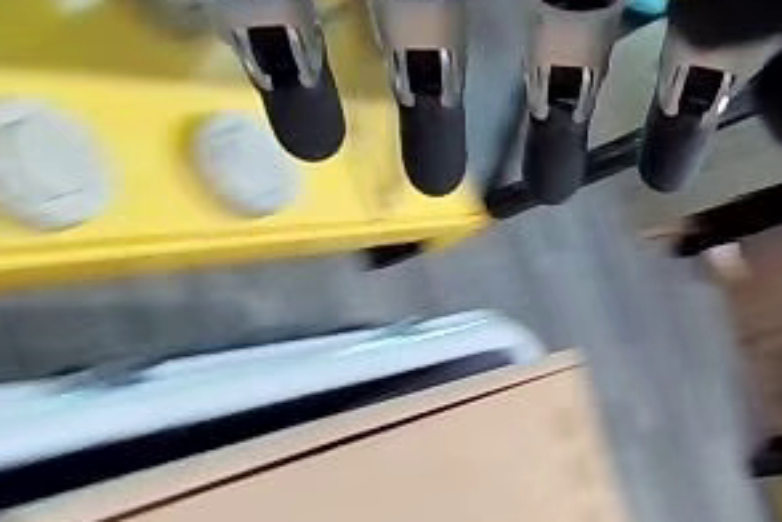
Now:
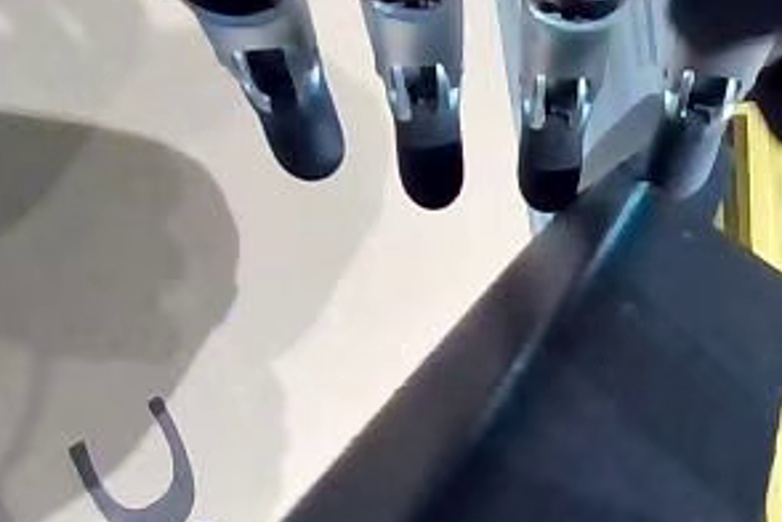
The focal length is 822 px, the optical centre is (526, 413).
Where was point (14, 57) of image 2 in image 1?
out of view
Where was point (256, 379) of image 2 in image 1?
out of view
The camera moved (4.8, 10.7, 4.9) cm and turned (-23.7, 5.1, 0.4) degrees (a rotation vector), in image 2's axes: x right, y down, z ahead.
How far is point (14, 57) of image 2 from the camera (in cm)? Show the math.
Match in image 1: out of view, so can't triangulate
Depth ≈ 25.2 cm
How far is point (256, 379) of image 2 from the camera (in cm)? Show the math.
Match in image 1: out of view, so can't triangulate
Depth ≈ 33.1 cm
